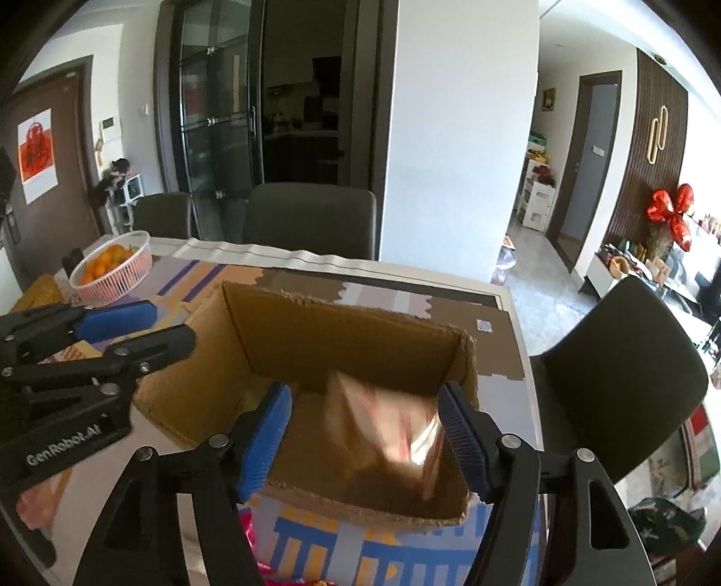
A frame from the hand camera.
- distance from the spot at (497,266) to the spot at (439,258)?
A: 3.7 ft
B: 1.8 ft
C: 14.9 ft
D: 7.4 ft
- B
- The spot at (379,303) from the spot at (498,106), distance?
A: 3.4 ft
B: 2.2 ft
- A
- camera to the spot at (220,382) distance pls
A: 0.8 ft
B: 3.0 ft
C: 0.4 ft
D: 1.6 ft
- A
- How much distance separates the camera from the spot at (540,122)?
A: 15.0 ft
B: 8.7 ft
C: 5.1 ft
D: 25.6 ft
- B
- Tell me the distance from the viewpoint to the spot at (379,303).
A: 1.5 ft
B: 0.8 ft
- A
- Can you measure the spot at (540,122) to the spot at (491,272)?
A: 6.3 ft
B: 11.0 ft
- B
- Along the viewing direction, how far away is the spot at (439,258)?
A: 8.9 ft
B: 4.4 ft
- B
- Which of the spot at (498,106) and the spot at (497,266) is the camera farther from?
A: the spot at (497,266)
B: the spot at (498,106)
- A
